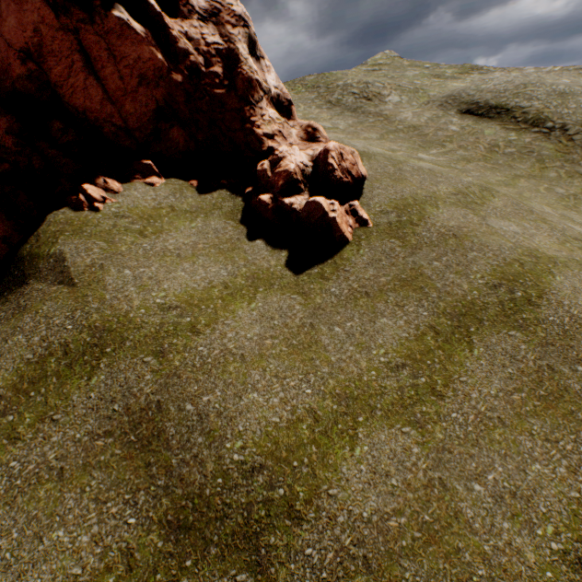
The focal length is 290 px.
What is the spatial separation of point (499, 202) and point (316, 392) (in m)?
9.09

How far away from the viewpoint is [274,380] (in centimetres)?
505

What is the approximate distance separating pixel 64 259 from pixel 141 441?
4.17m

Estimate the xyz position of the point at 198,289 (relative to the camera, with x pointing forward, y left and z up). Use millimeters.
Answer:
(6166, 1934, 28)

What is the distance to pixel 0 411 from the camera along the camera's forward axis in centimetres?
471

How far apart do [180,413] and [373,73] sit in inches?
1811

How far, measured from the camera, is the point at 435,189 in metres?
9.29

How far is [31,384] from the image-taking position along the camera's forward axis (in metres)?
4.89

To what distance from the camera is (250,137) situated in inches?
349

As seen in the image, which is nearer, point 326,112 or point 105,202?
point 105,202

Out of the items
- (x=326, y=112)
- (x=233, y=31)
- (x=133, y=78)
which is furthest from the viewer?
(x=326, y=112)

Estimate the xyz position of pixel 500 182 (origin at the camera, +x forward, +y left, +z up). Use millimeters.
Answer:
(16085, -11477, 5925)

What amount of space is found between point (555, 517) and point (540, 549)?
484 mm

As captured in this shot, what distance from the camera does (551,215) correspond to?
33.1 feet

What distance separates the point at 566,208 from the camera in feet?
45.6

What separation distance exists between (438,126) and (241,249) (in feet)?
76.4

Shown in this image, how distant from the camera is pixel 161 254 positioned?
6.78m

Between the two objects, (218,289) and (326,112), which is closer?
(218,289)

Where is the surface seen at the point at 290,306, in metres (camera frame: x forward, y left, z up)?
(6.15, 0.01, -0.32)

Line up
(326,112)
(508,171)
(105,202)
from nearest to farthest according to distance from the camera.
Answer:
(105,202)
(508,171)
(326,112)

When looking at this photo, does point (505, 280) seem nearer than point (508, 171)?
Yes

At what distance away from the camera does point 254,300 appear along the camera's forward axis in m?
6.16

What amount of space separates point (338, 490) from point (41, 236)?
7.93 m
